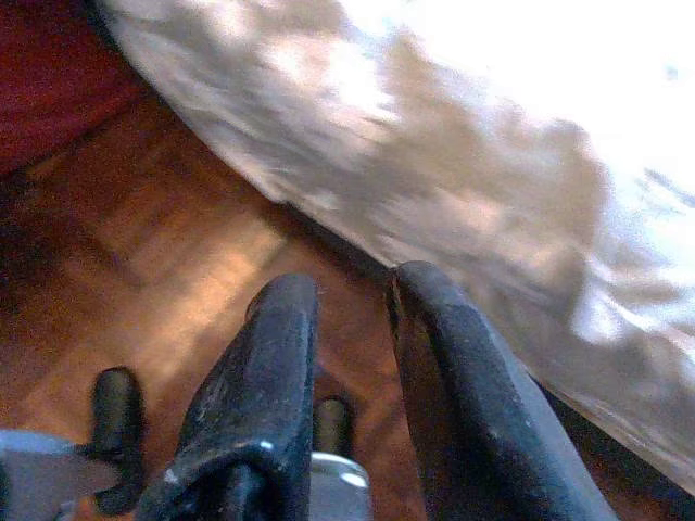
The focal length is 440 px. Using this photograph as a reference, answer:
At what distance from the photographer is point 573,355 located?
1.114ft

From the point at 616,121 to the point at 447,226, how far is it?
0.420 ft

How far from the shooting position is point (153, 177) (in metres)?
0.766

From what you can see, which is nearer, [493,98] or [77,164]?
[493,98]

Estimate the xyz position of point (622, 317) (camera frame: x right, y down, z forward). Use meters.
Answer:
(0.181, 0.039, 0.276)

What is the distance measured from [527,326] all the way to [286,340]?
13.11 inches

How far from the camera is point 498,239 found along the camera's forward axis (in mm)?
301

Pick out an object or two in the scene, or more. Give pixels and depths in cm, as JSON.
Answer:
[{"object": "grey floral sheet", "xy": [490, 195], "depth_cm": 28.3}]

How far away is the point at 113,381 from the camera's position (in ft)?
2.123

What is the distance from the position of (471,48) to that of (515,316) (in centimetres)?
21.1

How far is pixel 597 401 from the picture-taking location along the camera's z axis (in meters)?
0.373

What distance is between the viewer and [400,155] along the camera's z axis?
307mm

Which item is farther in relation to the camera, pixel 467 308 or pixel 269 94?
pixel 269 94

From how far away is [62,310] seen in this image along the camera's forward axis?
72.3cm

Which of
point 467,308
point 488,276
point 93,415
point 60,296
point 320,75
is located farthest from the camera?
point 60,296

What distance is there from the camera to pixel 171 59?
42.6cm

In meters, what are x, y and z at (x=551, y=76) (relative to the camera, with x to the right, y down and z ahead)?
(0.121, -0.104, 0.248)

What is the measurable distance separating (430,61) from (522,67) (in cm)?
5.4
